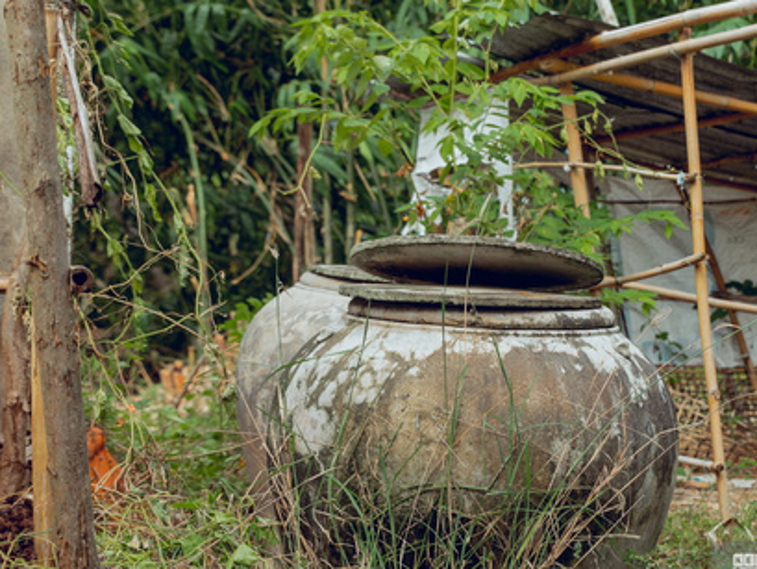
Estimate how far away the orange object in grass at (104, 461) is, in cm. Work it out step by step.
Edges: (98, 426), (109, 498)
True size ≈ 23.5 cm
Size in pixels = √((109 - 98)² + (498 - 426)²) = 73 px
Focal length ≈ 970 px
Distance = focal length · true size / size in pixels = 970 · 23.5 / 73 = 312.3 cm
